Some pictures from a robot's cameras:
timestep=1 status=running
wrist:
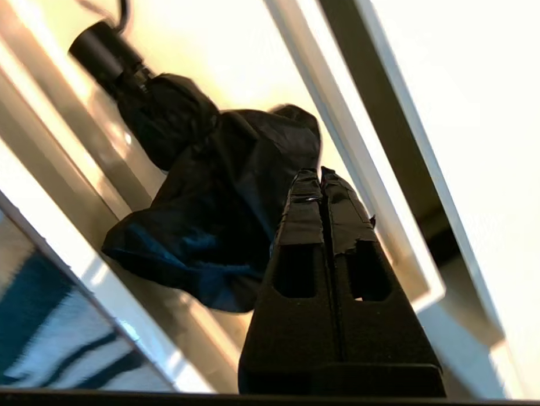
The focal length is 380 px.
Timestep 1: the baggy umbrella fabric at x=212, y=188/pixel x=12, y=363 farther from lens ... Pixel x=12, y=363.
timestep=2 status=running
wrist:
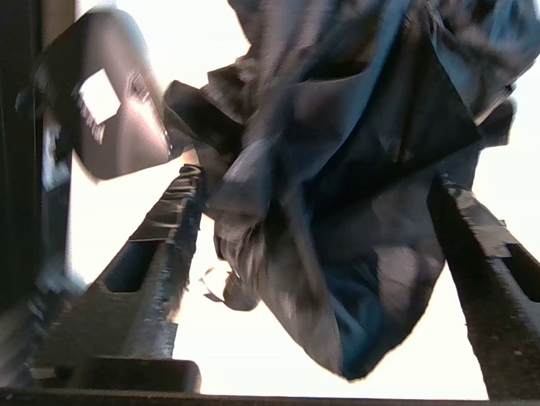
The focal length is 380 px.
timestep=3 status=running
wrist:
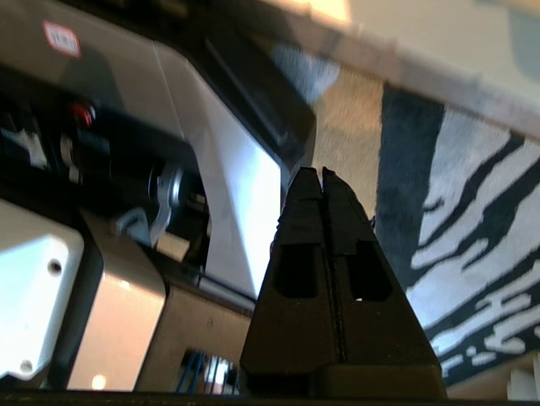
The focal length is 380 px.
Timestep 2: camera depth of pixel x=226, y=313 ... 36 centimetres.
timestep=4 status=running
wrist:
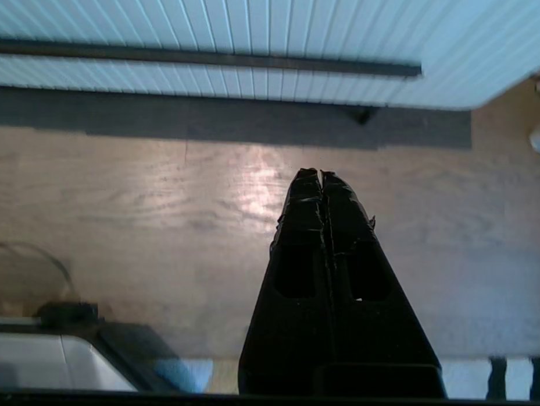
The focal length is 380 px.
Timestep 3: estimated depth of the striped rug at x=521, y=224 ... 62 centimetres.
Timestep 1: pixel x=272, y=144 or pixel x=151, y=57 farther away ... Pixel x=151, y=57.
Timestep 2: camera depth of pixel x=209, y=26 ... 24 centimetres.
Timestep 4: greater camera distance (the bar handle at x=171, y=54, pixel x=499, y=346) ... Pixel x=499, y=346.
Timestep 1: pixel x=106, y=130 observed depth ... 30 centimetres.
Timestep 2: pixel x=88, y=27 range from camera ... 25 centimetres.
